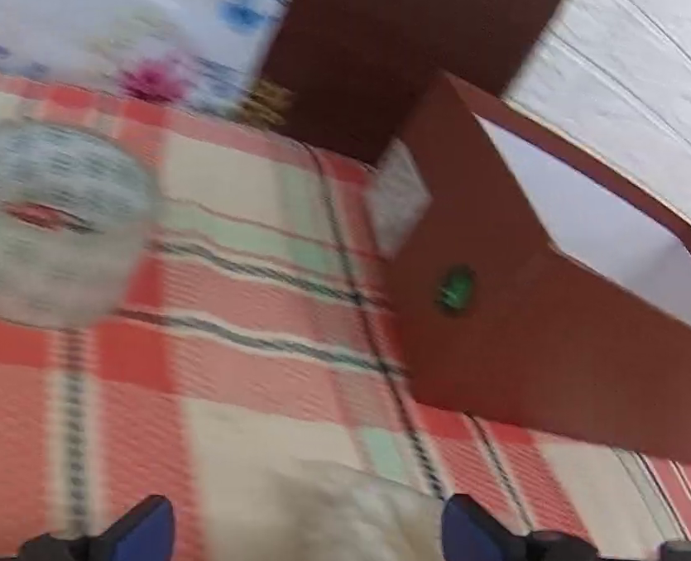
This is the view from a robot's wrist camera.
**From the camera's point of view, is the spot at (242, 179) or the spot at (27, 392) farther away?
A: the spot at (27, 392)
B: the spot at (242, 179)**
B: the spot at (242, 179)

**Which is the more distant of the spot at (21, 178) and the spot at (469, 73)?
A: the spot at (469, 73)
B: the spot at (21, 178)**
A: the spot at (469, 73)

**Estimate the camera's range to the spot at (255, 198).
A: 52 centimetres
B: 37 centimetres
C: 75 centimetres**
B: 37 centimetres

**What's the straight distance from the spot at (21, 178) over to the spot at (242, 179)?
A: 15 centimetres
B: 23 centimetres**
A: 15 centimetres

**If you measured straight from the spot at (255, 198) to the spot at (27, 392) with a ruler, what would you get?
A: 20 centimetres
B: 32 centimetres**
A: 20 centimetres

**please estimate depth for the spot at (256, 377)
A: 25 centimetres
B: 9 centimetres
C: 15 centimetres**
A: 25 centimetres

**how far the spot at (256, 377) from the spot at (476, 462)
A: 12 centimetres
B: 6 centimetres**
A: 12 centimetres

